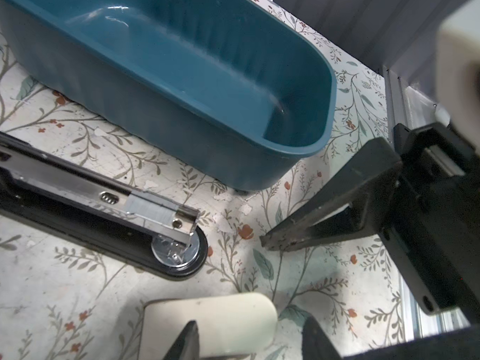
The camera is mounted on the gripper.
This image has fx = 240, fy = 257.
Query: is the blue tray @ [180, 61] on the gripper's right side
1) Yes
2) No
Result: 2
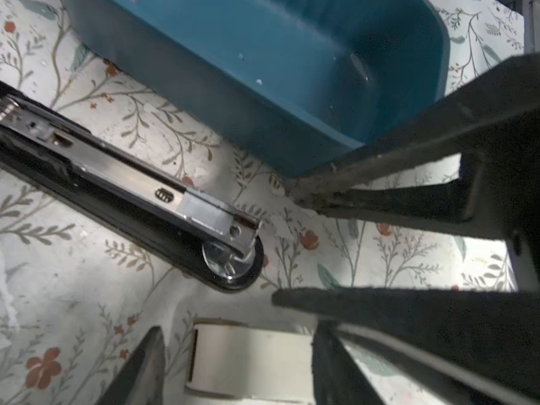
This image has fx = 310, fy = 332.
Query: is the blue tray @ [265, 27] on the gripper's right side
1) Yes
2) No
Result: 1
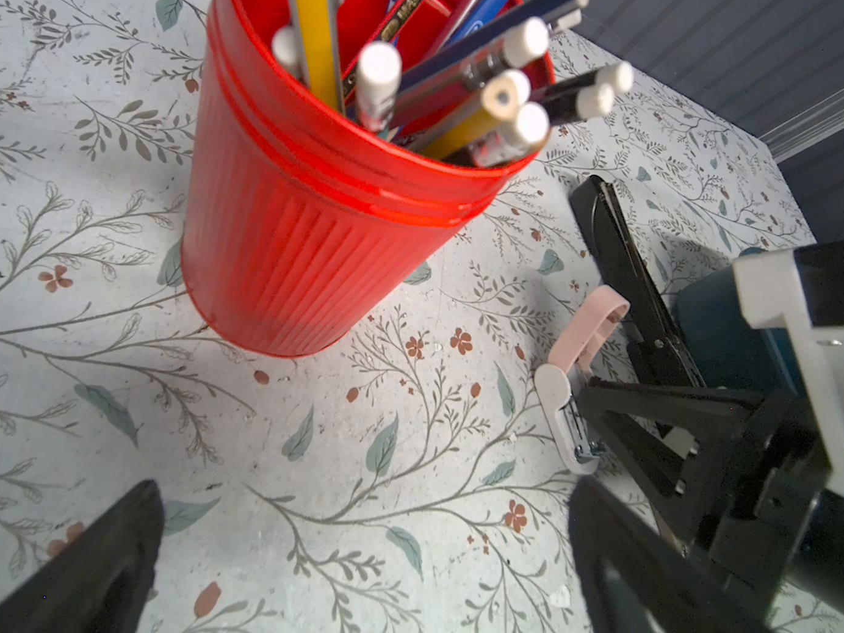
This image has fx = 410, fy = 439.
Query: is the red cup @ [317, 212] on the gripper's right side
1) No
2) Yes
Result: 1
